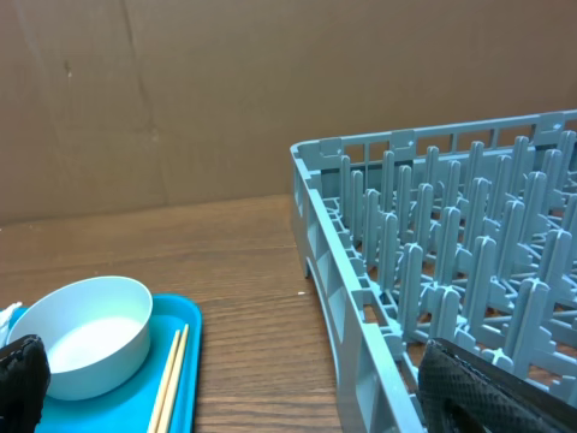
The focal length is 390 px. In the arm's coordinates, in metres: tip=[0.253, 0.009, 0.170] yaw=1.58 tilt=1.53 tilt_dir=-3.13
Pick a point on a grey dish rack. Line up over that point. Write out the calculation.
Grey dish rack: pixel (456, 227)
Going straight down, the gripper lands: below the picture
Offset right in the picture: about 0.176 m
Offset up in the picture: about 0.221 m
Picture right, in the arm's axes = (cos(yaw), sin(yaw)) = (cos(1.58), sin(1.58)) = (-0.009, 1.000)
Picture up, in the arm's axes = (-sin(yaw), cos(yaw)) = (-1.000, -0.009)
Move = offset right * picture right + offset up * picture up = 0.176 * (-0.009, 1.000) + 0.221 * (-1.000, -0.009) = (-0.223, 0.174) m
New position = tip + move = (0.253, 0.009) + (-0.223, 0.174) = (0.030, 0.183) m
Length of the move = sqrt((-0.223)^2 + 0.174^2) = 0.283 m
Already lined up (within 0.02 m)? 0.283 >= 0.02, so no
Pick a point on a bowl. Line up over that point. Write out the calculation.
Bowl: pixel (89, 318)
Going straight down, the gripper lands: below the picture
Offset right in the picture: about -0.161 m
Offset up in the picture: about 0.220 m
Picture right, in the arm's axes = (cos(yaw), sin(yaw)) = (cos(1.58), sin(1.58)) = (-0.009, 1.000)
Picture up, in the arm's axes = (-sin(yaw), cos(yaw)) = (-1.000, -0.009)
Move = offset right * picture right + offset up * picture up = -0.161 * (-0.009, 1.000) + 0.220 * (-1.000, -0.009) = (-0.219, -0.163) m
New position = tip + move = (0.253, 0.009) + (-0.219, -0.163) = (0.034, -0.154) m
Length of the move = sqrt((-0.219)^2 + (-0.163)^2) = 0.273 m
Already lined up (within 0.02 m)? 0.273 >= 0.02, so no
